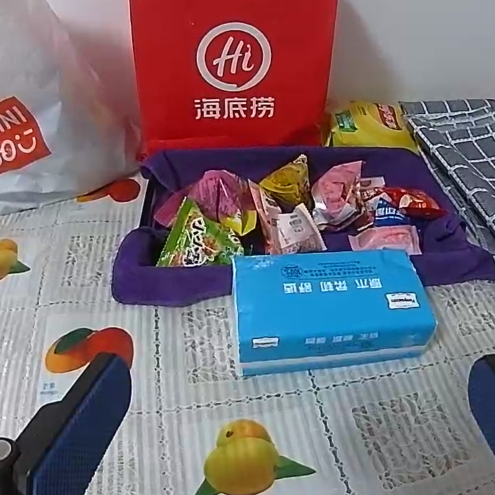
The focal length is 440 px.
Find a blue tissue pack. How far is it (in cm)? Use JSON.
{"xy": [321, 308], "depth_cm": 32.9}
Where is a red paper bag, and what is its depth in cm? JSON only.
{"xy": [233, 33], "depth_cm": 44.8}
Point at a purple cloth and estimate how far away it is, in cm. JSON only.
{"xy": [449, 259], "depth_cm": 41.9}
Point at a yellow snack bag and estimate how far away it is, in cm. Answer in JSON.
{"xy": [365, 123], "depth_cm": 59.6}
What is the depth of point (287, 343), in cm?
31.6
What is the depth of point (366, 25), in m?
0.594
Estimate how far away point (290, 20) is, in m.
0.446
